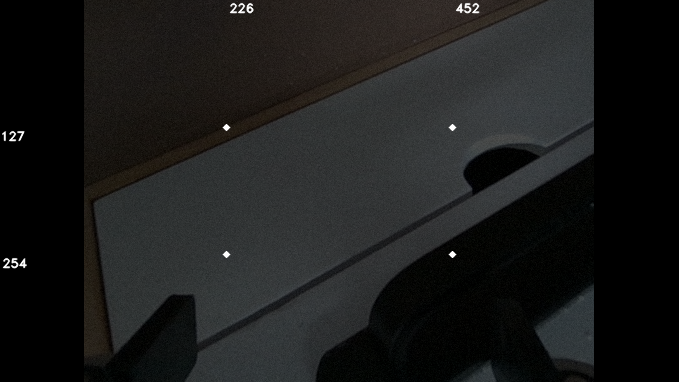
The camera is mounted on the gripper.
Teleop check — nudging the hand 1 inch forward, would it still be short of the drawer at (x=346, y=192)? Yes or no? yes
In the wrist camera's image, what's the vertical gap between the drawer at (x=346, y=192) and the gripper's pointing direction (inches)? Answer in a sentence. The TCP, moving up or down in the tool frame to center on the drawer at (x=346, y=192), needs to go 1.0 inches up.
